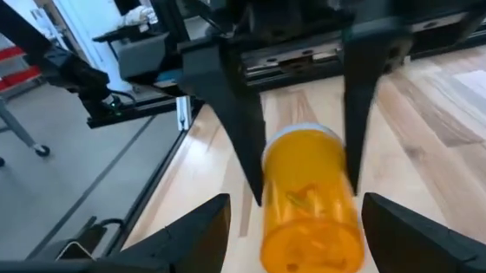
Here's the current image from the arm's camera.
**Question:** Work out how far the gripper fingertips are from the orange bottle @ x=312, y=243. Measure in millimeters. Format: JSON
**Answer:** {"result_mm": 16}

